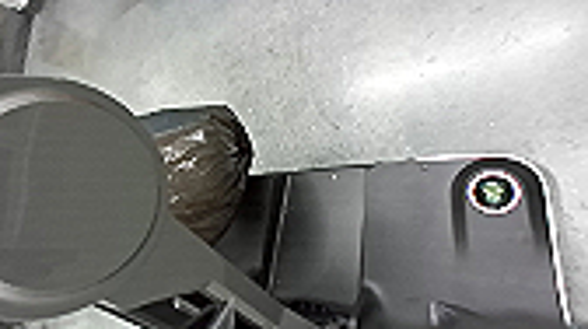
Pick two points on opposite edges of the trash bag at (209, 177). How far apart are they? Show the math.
Real size ≈ 19.5 cm
Edge pixels: (196, 109), (221, 232)
Size in the image = √((221 - 196)² + (232 - 109)²) = 126 px
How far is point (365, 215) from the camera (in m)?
0.490
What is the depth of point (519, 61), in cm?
65.8
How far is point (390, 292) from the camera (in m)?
0.430
